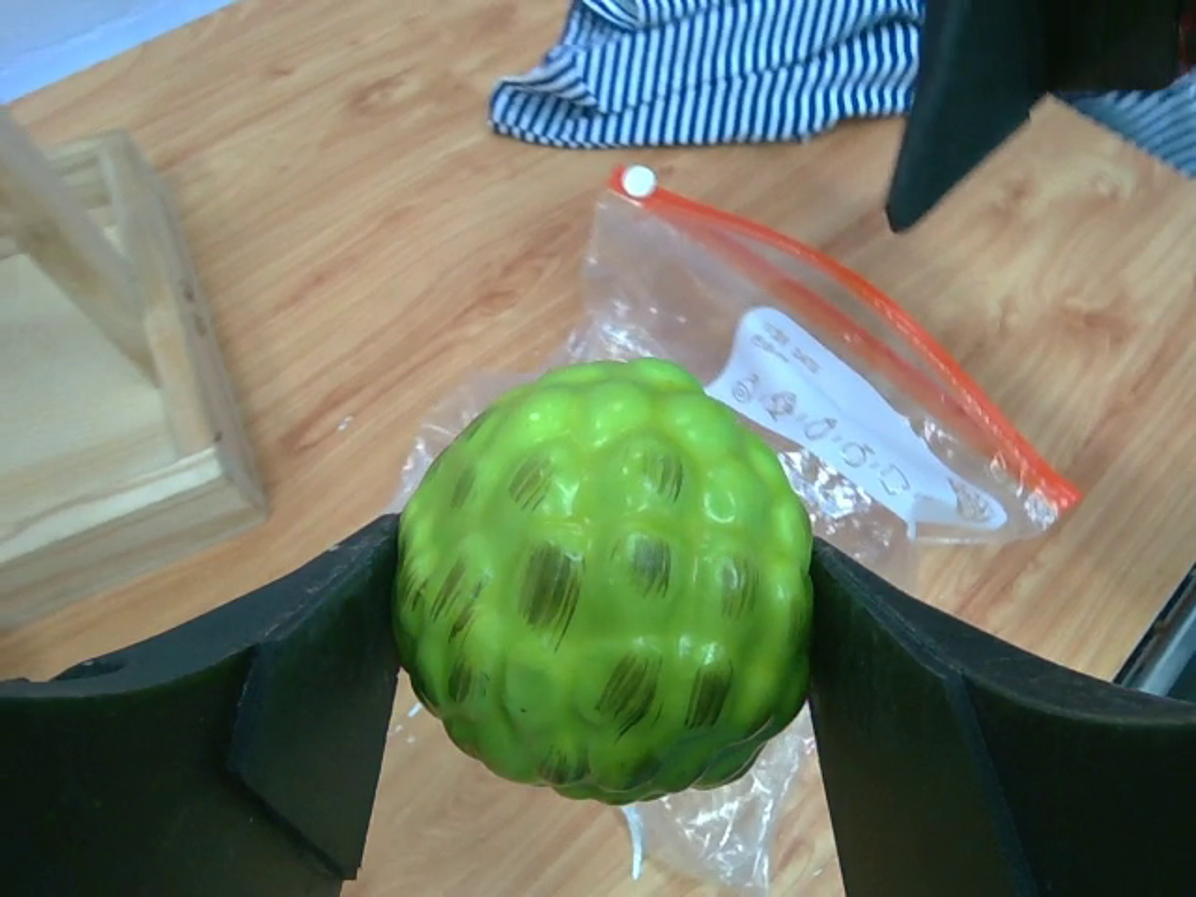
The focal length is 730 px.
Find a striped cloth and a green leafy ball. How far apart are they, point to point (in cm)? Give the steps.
Striped cloth: at (641, 73), depth ~ 48.3 cm
Green leafy ball: at (604, 583), depth ~ 9.9 cm
Difference in the image plane ~ 27.2 cm
Depth difference = 48.3 - 9.9 = 38.4 cm
Straight-line distance = sqrt(difference in the image plane**2 + depth difference**2) = sqrt(27.2**2 + 38.4**2) = 47.1 cm
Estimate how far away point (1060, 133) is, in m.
0.50
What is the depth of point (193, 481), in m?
0.31
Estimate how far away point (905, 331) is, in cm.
30.6
